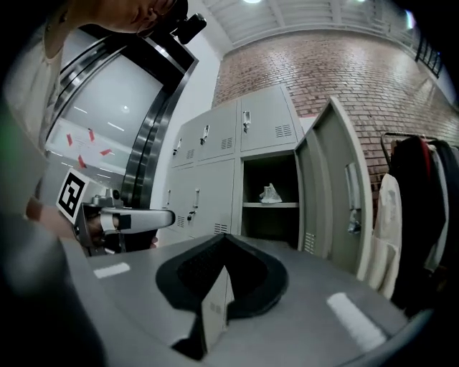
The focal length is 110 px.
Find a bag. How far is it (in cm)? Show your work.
Pixel: (270, 193)
Edges: (260, 201), (276, 192)
Size in pixels = sqrt((276 - 260)**2 + (201 - 192)**2) = 18 px
Physical size ~ 8.0 cm
Depth = focal length * physical size / size in pixels = 110 * 8.0 / 18 = 48.9 cm
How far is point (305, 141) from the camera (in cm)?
31.5
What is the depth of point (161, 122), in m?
0.758
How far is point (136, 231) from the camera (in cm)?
11.0
